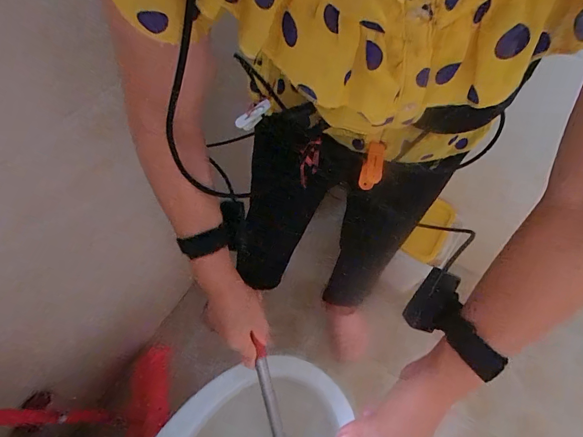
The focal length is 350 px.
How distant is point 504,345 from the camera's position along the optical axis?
0.314 meters

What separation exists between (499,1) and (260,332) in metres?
0.433

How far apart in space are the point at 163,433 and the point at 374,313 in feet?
2.461

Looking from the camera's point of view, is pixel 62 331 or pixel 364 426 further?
pixel 62 331

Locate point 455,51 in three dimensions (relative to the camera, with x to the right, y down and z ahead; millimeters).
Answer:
(110, -112, 237)

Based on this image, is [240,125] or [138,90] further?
[240,125]

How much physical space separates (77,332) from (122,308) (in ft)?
0.333

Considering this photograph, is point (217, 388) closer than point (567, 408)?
Yes

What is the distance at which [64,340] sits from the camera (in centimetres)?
66.8

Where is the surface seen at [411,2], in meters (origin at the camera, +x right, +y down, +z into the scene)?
(0.067, -0.122, 0.198)

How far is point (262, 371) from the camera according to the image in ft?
1.753

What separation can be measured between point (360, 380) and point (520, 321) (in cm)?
86.3

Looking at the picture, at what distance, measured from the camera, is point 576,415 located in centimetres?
105.5

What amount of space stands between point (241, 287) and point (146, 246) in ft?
1.314

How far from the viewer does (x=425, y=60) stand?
0.788 feet

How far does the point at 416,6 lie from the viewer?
0.656ft

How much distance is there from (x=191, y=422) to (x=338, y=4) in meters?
0.692

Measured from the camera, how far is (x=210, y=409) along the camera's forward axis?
2.179 ft

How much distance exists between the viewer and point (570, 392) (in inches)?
42.88

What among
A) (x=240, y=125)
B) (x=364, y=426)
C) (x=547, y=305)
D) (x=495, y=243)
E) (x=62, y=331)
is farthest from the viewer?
(x=495, y=243)

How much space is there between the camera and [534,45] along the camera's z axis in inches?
8.38

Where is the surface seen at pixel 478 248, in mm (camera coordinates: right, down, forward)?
(567, 92, 1068)

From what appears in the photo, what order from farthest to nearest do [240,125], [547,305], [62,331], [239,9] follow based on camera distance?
[62,331] > [240,125] > [547,305] > [239,9]
